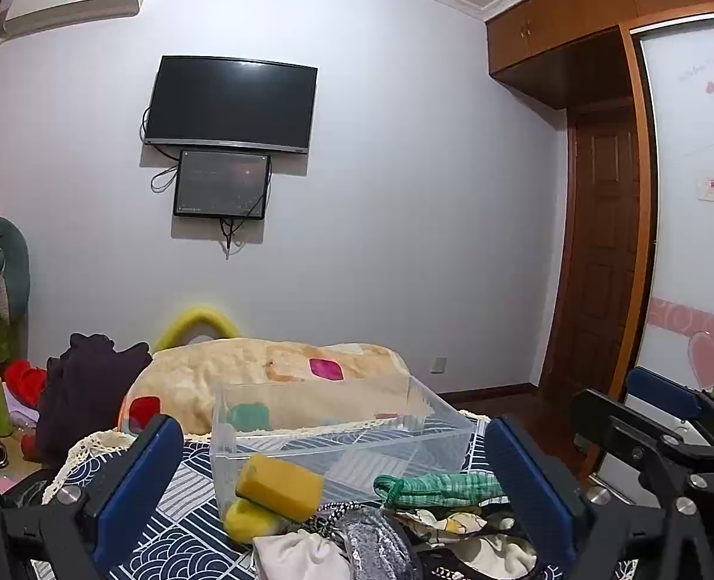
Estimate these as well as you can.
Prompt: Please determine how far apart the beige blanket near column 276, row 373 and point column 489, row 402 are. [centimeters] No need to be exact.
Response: 180 cm or so.

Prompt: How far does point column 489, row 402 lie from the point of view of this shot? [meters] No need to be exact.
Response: 2.17 m or so.

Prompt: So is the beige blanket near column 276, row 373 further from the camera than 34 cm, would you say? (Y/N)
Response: Y

